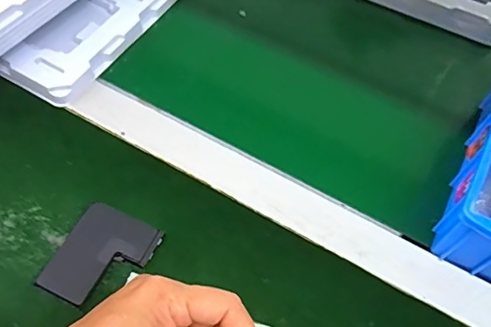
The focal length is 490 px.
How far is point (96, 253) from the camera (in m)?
0.34
